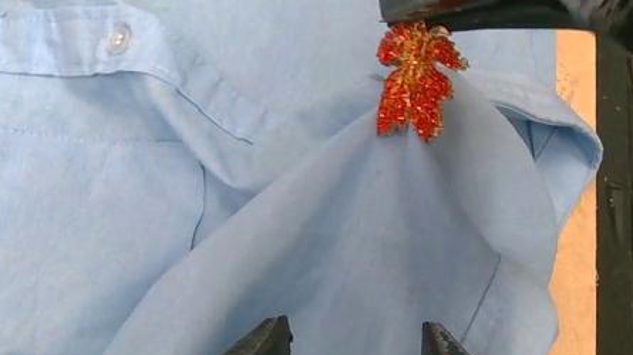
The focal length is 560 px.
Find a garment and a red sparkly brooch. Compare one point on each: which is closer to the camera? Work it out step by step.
Garment: at (158, 173), depth ~ 24.3 cm
Red sparkly brooch: at (414, 93), depth ~ 18.0 cm
Depths: 18.0 < 24.3
Answer: red sparkly brooch
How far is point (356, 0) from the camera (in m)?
0.302
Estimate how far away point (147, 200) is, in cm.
23.9
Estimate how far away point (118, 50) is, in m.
0.257
